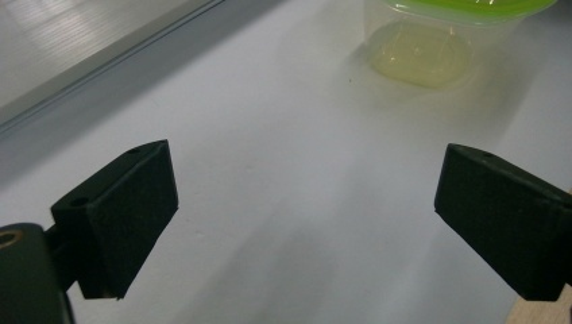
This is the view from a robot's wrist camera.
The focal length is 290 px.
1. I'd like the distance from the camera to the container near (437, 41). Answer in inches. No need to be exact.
8 inches
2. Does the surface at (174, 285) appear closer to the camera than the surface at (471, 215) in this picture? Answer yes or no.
no
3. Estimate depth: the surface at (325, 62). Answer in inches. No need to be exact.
8 inches
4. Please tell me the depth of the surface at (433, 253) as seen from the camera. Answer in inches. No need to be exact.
5 inches
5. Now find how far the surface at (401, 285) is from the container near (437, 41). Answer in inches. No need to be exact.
7 inches
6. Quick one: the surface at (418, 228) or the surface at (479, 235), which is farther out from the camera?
the surface at (418, 228)
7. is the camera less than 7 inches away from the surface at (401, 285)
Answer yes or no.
yes
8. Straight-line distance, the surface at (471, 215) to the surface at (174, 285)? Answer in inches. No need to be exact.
5 inches
